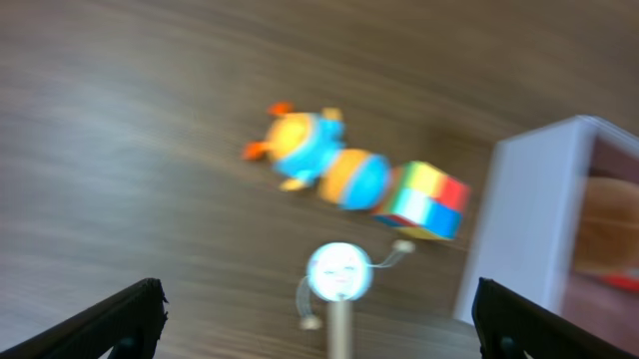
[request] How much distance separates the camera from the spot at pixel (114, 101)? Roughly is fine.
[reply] 26 cm
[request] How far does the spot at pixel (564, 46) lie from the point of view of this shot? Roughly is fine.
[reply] 39 cm
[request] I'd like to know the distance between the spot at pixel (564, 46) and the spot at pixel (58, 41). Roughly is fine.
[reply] 53 cm
